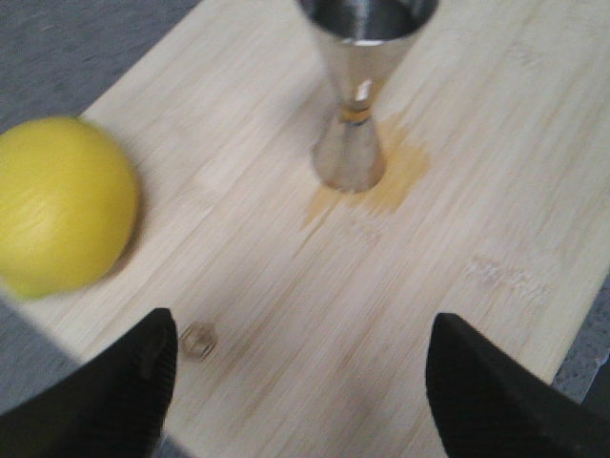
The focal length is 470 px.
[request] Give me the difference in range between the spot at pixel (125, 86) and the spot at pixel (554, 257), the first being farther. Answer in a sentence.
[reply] It's 4.6 cm deeper.
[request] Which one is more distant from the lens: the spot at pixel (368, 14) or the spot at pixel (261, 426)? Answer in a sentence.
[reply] The spot at pixel (261, 426) is farther.
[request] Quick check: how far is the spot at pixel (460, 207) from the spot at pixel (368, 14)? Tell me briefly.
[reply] Straight line: 11.9 cm.
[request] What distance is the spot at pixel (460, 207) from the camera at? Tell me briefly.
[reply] Estimated at 24.5 cm.
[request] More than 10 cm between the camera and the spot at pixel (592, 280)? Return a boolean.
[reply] true
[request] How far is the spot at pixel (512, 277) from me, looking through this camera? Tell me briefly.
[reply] Around 23.0 cm.
